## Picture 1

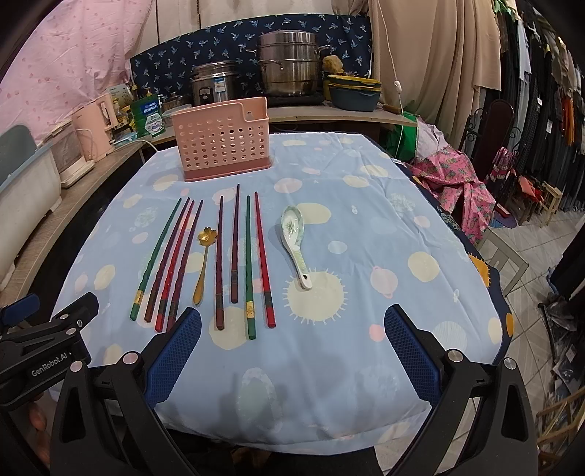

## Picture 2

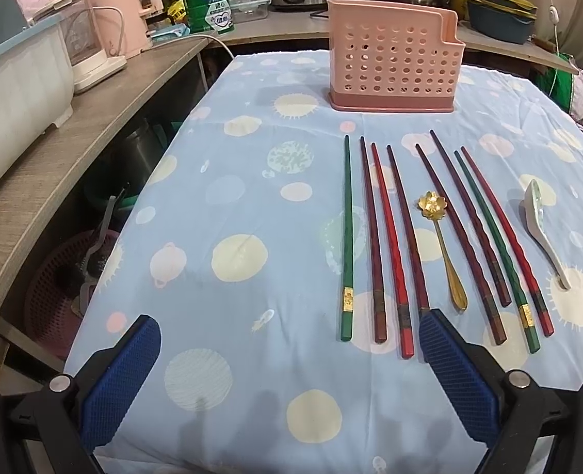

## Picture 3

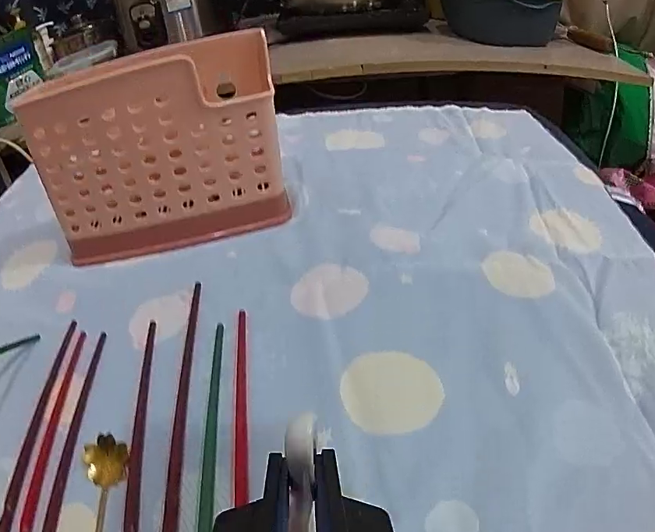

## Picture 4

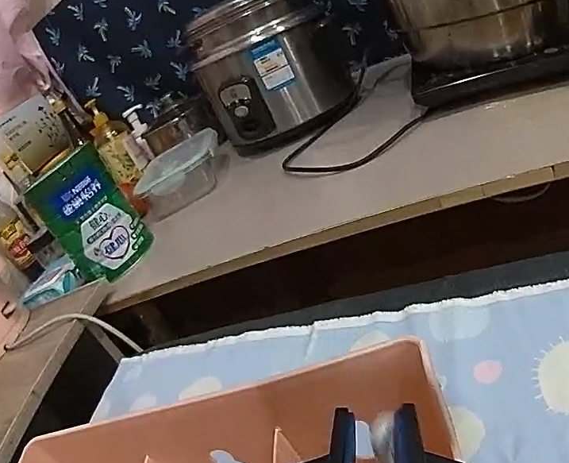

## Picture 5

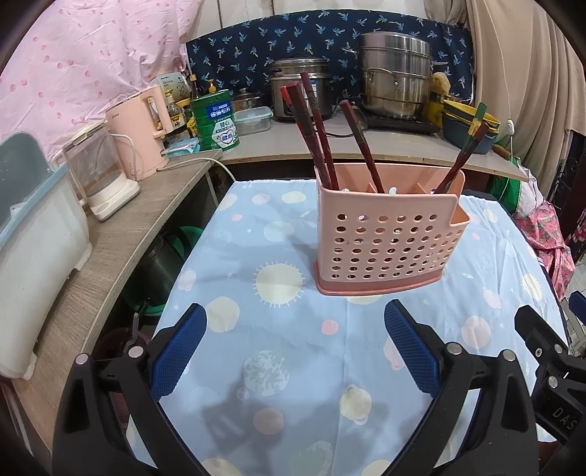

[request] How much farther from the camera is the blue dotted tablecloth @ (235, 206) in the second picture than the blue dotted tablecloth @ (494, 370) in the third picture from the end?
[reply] 2.0 in
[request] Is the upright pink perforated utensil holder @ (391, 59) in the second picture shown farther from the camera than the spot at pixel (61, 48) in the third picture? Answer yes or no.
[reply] No
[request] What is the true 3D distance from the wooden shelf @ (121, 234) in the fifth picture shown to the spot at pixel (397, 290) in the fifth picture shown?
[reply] 18.8 in
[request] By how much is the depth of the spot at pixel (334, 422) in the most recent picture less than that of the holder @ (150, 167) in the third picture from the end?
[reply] 6.4 in
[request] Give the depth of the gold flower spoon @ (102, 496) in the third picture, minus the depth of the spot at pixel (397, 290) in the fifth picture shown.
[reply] -2.4 in
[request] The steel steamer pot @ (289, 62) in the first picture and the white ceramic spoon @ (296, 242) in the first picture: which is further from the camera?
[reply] The steel steamer pot
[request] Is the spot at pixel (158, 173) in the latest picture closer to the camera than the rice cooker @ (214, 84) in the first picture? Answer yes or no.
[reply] Yes
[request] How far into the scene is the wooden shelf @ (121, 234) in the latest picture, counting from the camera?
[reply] 13.4 in
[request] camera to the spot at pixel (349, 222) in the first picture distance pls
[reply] 12.4 in
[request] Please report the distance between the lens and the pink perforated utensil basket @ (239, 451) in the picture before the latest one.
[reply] 7.0 in
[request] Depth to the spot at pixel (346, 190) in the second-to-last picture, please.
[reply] 22.0 in
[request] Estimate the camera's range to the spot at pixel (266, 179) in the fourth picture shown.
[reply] 28.1 in
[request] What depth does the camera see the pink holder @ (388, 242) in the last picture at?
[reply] 8.3 in
